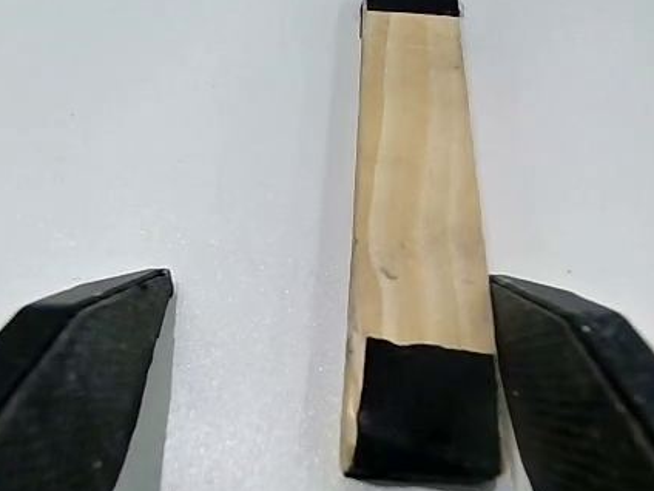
Measured from the camera, the closer of the short crossbar located at <418, 209> and point <469, 445> is point <469, 445>.
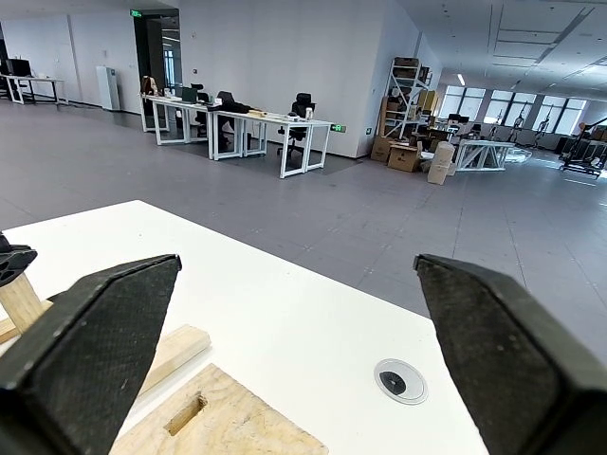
Measured from the camera, the closer of the round port located at <398, 380> and point <104, 257> is the round port located at <398, 380>.
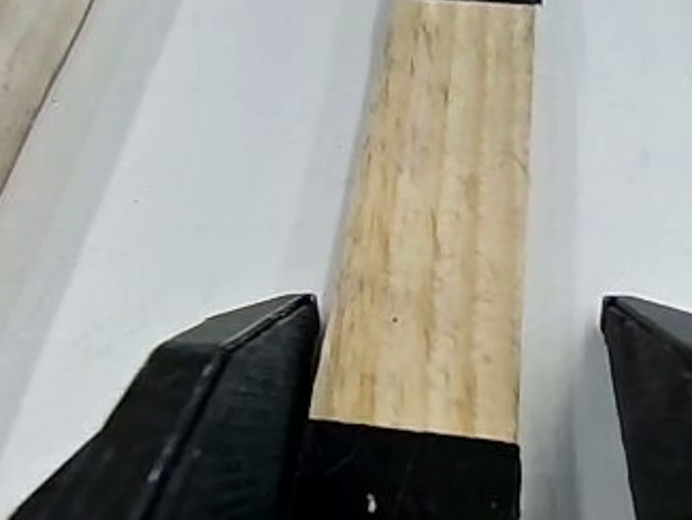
Measured from the camera, the closer of point <282, 195> and the short pale-wood crossbar located at <441, 205> is the short pale-wood crossbar located at <441, 205>.
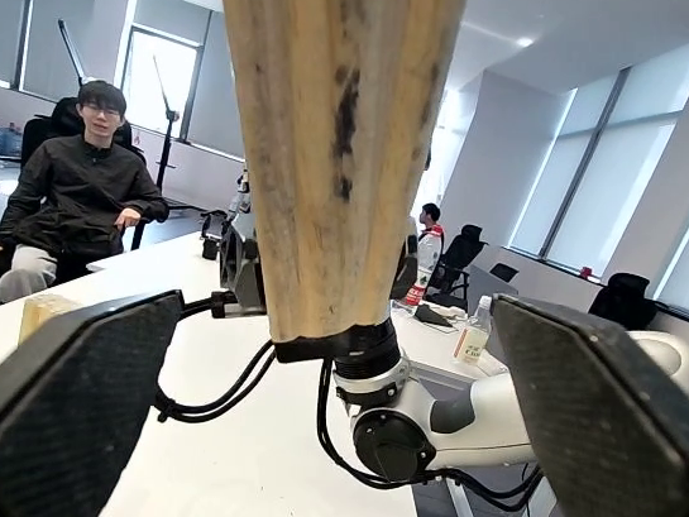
Measured from the camera, the closer of point <517, 300> and point <89, 282> is point <517, 300>.
